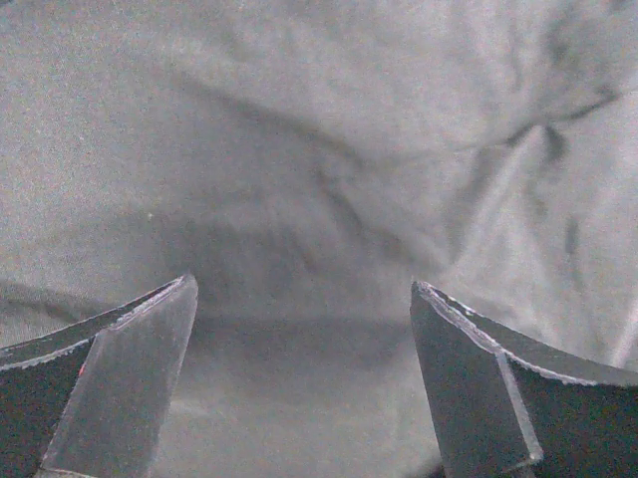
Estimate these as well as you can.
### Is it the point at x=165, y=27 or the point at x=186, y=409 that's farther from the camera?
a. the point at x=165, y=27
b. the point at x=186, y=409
b

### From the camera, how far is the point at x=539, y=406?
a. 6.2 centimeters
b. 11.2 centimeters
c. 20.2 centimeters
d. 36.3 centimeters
a

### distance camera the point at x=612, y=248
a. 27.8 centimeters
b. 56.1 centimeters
a

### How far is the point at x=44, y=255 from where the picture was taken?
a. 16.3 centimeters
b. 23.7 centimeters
a

